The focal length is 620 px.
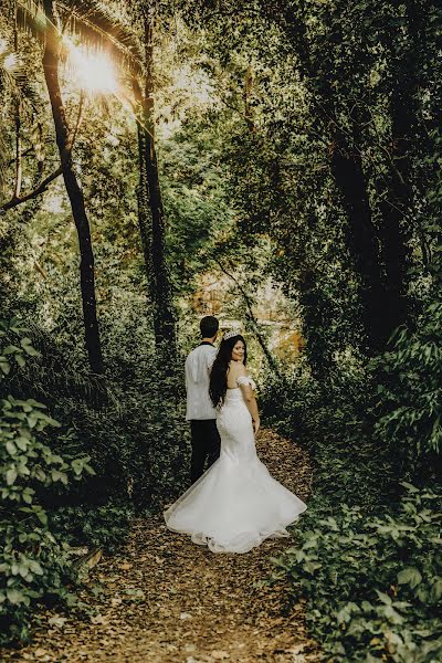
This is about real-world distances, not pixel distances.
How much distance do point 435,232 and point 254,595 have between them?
13.4 feet

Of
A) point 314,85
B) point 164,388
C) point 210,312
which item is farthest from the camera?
point 210,312

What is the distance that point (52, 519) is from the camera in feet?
19.0

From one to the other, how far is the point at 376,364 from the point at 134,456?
3.55 metres

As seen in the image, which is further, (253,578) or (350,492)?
(350,492)

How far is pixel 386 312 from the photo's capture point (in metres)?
9.64

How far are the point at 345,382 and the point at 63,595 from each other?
848cm

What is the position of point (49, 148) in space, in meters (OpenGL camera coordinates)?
(-5.33, 5.68, -19.22)

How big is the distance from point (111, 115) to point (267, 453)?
9490mm

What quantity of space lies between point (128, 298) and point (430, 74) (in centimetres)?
1104

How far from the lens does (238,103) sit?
52.9 feet

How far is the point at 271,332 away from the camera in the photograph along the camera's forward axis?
2328 centimetres

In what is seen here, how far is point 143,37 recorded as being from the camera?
1360 centimetres

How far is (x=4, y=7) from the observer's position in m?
11.0

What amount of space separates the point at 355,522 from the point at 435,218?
3.05 metres

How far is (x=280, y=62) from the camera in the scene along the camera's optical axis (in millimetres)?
10094

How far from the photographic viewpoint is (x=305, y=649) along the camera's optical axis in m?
4.48

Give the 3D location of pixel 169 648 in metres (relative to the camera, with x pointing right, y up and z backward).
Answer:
(-0.39, -2.40, -4.70)

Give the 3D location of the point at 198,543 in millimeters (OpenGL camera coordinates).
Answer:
(-251, -2347, -6867)

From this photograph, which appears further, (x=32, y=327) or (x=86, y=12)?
(x=86, y=12)

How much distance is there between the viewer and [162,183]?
19.3 meters

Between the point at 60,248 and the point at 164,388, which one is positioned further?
the point at 60,248

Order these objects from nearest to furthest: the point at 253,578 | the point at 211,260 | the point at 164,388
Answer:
the point at 253,578 < the point at 164,388 < the point at 211,260
